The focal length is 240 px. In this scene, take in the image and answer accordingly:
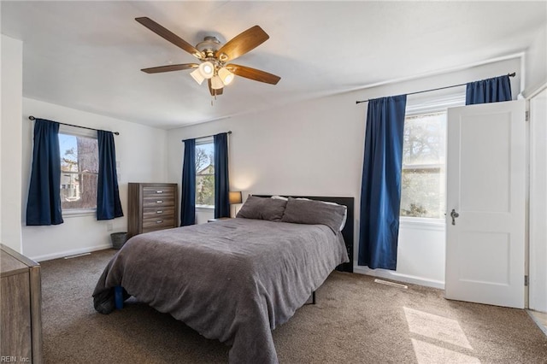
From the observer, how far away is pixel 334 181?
346 centimetres

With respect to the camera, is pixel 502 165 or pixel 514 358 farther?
pixel 502 165

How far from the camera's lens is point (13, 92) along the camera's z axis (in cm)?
210

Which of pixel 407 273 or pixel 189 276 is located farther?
pixel 407 273

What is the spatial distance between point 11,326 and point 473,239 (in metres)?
3.45

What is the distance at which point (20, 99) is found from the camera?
2160 mm

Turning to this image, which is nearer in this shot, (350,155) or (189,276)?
(189,276)

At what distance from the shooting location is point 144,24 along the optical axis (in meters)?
1.54

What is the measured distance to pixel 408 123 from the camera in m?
3.07

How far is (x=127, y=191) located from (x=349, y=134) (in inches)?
173

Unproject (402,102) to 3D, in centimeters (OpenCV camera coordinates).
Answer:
(159, -97, 295)

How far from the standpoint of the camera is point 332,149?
11.4 ft

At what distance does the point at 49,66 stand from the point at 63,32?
2.81ft

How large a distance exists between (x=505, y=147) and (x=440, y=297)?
167cm

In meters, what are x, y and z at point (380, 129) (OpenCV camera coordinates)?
(1.36, -0.67, 3.03)

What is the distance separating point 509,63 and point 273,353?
3491mm

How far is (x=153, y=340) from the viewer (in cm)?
180

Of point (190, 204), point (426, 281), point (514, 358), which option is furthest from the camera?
point (190, 204)

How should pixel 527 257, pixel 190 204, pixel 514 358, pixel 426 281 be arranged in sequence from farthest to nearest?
pixel 190 204, pixel 426 281, pixel 527 257, pixel 514 358

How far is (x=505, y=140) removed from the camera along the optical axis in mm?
2365

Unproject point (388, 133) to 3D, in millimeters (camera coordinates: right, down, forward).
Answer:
(1440, -605, 2996)

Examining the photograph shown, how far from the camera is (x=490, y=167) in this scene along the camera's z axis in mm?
2416

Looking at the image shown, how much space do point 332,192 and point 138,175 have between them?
407 cm
